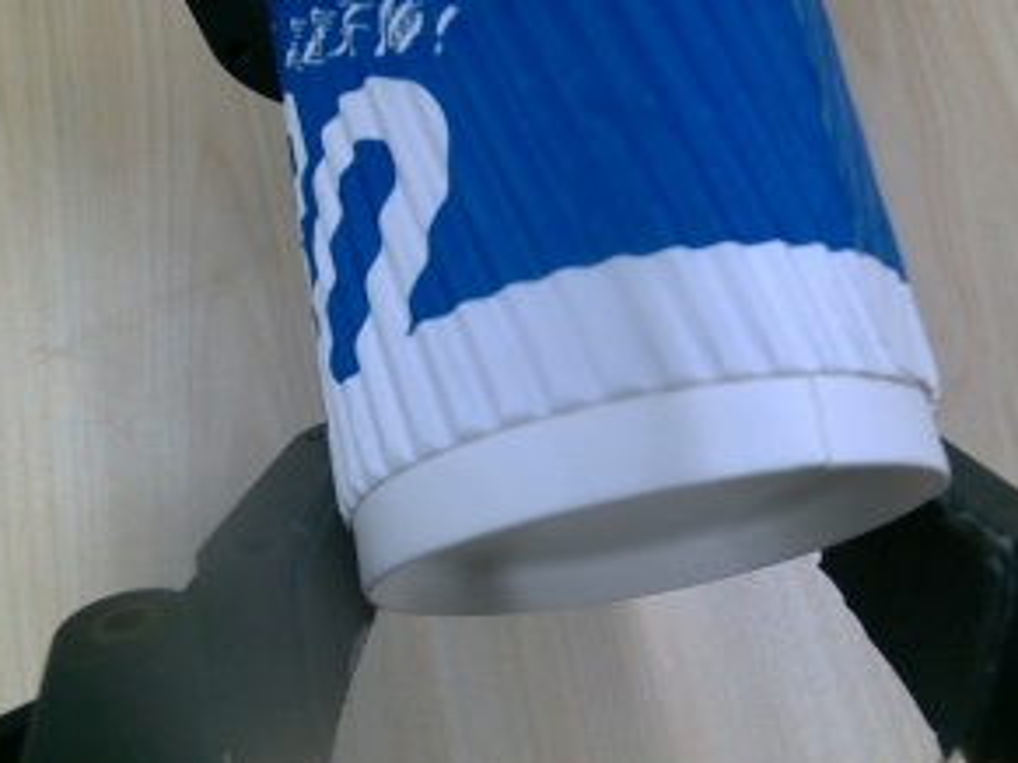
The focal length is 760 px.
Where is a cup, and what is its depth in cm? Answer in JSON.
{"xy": [627, 362], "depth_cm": 5.6}
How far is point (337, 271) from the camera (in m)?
0.066
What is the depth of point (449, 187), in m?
0.060
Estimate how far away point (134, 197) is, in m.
0.207
